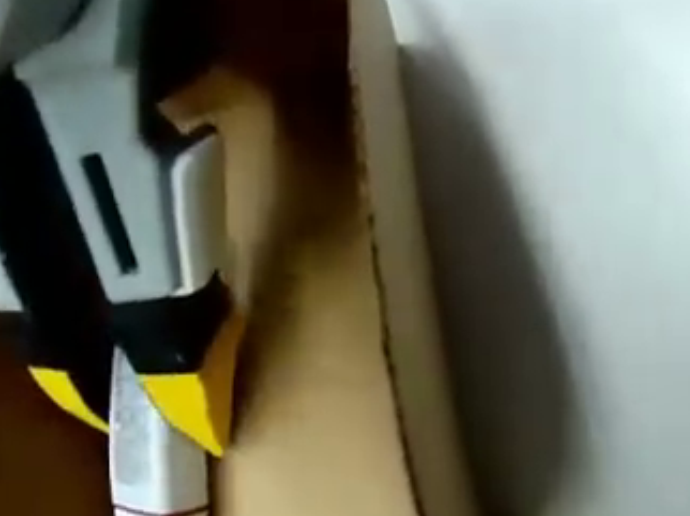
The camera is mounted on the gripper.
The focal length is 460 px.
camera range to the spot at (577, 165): 137 millimeters
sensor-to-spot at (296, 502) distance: 130 millimeters
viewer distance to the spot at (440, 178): 152 millimeters
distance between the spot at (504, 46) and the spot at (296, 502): 188 millimeters
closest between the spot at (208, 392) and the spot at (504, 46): The spot at (208, 392)
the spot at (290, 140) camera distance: 175 millimeters
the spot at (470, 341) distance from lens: 129 millimeters
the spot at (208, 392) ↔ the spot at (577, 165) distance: 134 millimeters
